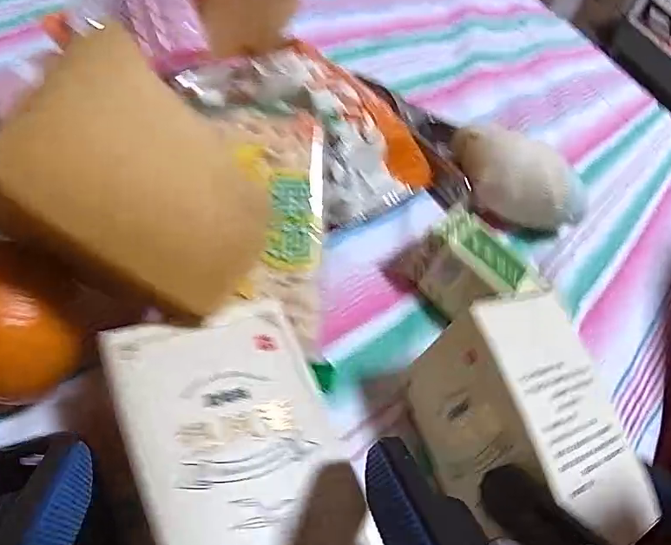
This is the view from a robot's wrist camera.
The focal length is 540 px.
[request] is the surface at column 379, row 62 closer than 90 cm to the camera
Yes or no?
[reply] Yes.
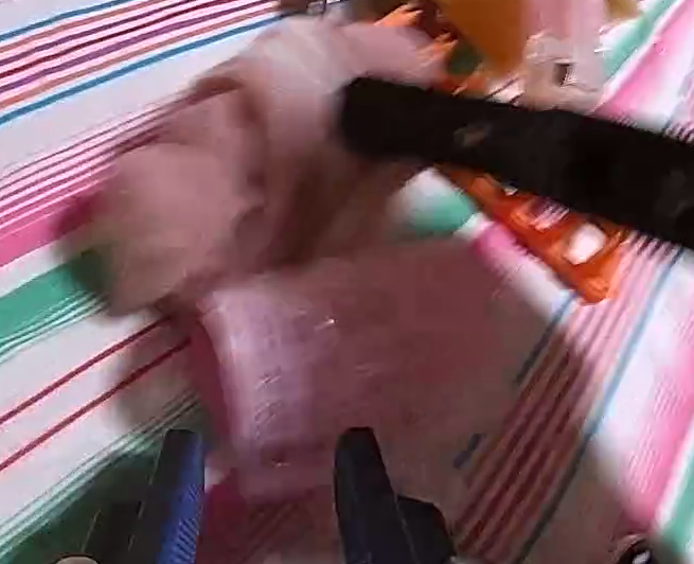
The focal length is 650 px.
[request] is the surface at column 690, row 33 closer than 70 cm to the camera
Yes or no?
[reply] Yes.
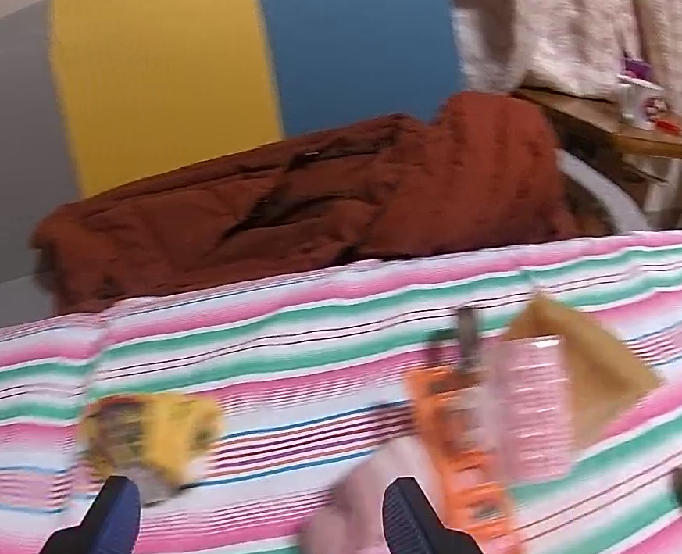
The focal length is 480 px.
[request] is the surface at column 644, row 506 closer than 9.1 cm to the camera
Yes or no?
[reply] No.
